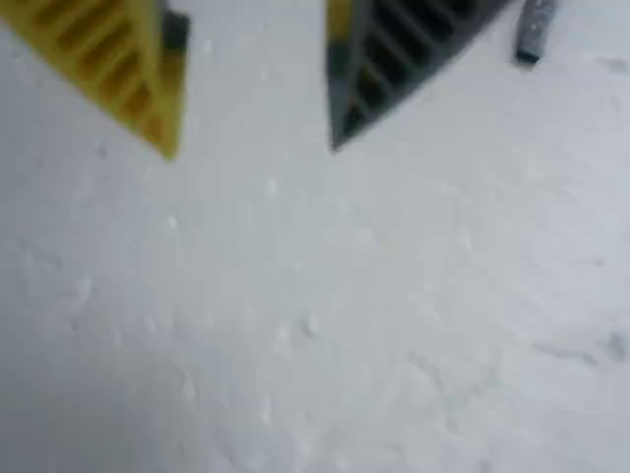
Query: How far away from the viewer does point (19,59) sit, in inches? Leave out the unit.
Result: 7.9
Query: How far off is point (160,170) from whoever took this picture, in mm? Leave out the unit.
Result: 206
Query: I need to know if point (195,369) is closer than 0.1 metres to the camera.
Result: no
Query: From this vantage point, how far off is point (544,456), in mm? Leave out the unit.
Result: 219
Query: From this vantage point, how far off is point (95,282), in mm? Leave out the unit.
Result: 215
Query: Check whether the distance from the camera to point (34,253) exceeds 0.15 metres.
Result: yes
